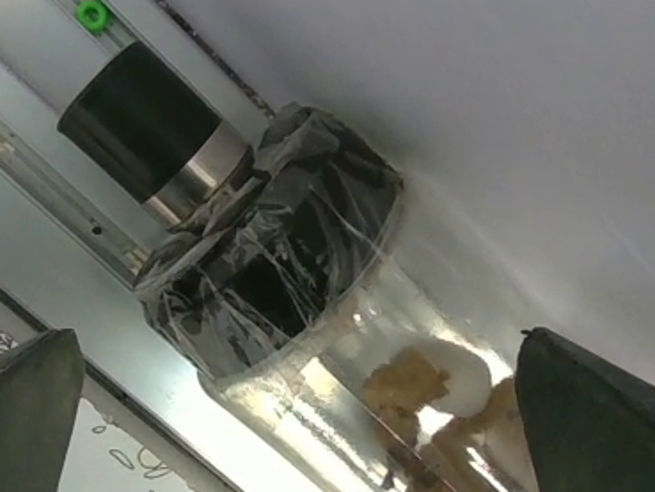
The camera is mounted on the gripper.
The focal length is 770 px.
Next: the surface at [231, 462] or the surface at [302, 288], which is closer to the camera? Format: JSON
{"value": "surface at [302, 288]"}
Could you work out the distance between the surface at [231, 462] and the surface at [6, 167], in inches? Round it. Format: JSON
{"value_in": 3}
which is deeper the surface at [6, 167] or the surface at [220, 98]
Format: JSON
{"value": "surface at [220, 98]"}
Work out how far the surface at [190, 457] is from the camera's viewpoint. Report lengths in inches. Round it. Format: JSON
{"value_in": 7}
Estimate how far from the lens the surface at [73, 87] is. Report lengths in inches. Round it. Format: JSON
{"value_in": 7}
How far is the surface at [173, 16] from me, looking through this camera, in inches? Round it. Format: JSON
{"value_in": 8}
